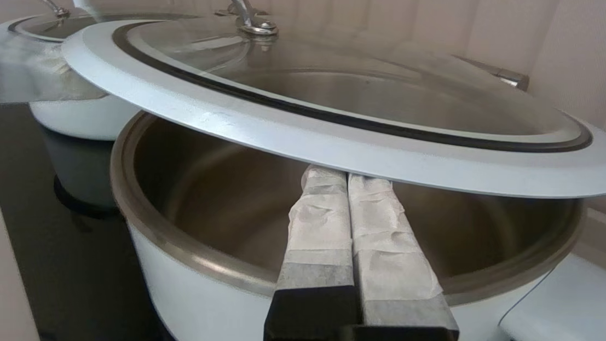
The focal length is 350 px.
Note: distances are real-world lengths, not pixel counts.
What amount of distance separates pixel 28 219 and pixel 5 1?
0.586 meters

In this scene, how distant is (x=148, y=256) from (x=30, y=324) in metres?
0.138

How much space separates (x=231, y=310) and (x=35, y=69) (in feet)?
0.450

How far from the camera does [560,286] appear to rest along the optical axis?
0.176m

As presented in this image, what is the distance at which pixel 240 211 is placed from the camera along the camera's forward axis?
0.356 metres

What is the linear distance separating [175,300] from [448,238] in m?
0.219

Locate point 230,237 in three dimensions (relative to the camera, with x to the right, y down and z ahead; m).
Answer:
(-0.066, 0.062, 0.327)

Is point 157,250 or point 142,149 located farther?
point 142,149

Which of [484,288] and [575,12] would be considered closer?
[484,288]

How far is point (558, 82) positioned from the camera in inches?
13.15

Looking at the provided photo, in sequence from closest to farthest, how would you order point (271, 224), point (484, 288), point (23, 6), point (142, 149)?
point (484, 288), point (142, 149), point (271, 224), point (23, 6)

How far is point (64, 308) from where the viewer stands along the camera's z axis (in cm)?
26.2

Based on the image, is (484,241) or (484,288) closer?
(484,288)

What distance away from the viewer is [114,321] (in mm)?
252

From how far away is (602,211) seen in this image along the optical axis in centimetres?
34.3

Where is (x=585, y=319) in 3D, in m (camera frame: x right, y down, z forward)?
(0.136, 0.072, 0.163)

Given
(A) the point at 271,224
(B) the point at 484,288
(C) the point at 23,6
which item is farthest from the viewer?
(C) the point at 23,6

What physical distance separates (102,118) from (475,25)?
45.7 cm

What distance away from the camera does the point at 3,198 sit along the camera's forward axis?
376 millimetres

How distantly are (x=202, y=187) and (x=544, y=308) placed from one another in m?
0.270

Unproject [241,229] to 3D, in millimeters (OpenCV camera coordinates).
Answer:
(-59, 57, 341)

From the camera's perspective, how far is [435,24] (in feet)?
1.378

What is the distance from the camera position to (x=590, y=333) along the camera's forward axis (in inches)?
6.23
